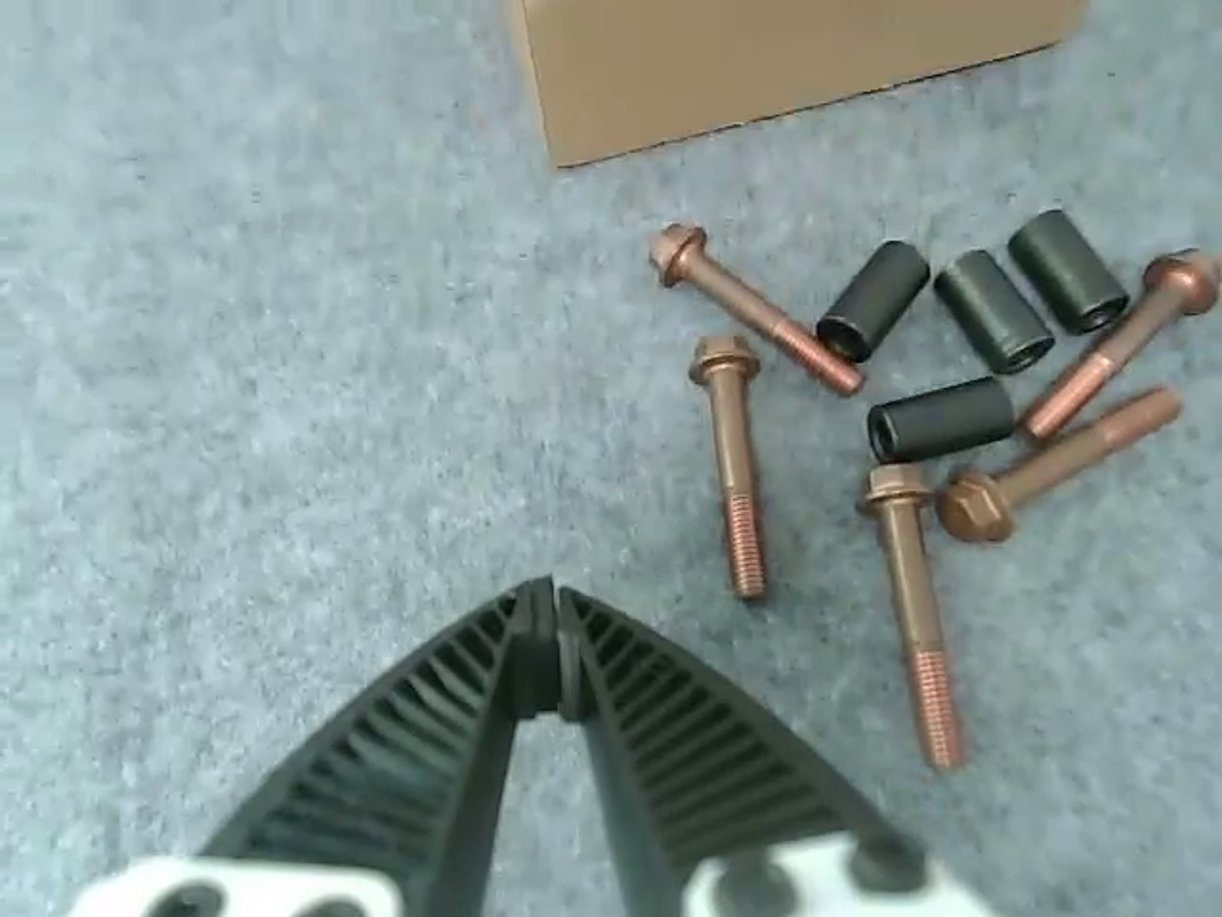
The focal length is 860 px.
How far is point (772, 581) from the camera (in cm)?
23.0
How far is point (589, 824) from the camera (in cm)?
20.9
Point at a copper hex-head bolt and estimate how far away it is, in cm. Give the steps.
Position in the image: (898, 491)
Edges: (891, 464), (931, 765)
Size in pixels = sqrt((931 - 891)^2 + (765 - 464)^2) = 304 px
Physical size ≈ 7.4 cm
Distance from the camera = focal length * physical size / size in pixels = 860 * 7.4 / 304 = 20.9 cm
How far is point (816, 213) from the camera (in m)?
0.280
